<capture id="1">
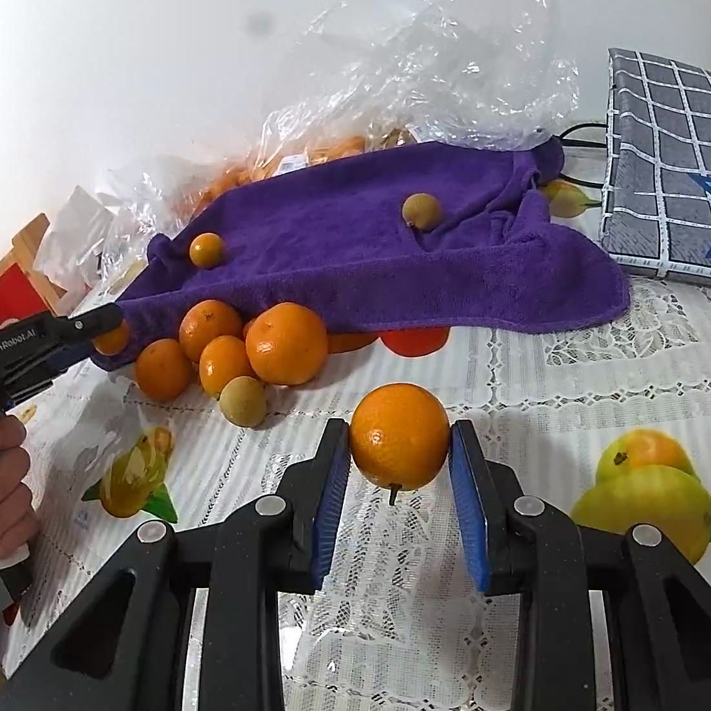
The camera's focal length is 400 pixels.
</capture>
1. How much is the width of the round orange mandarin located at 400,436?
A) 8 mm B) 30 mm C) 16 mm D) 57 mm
B
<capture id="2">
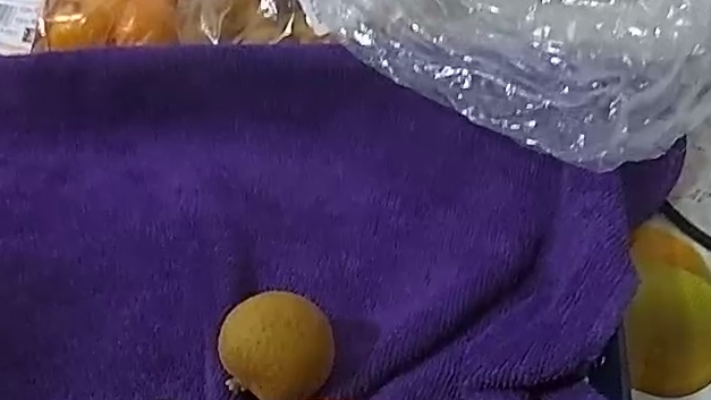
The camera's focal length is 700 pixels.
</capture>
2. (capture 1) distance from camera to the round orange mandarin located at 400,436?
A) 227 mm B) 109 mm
B
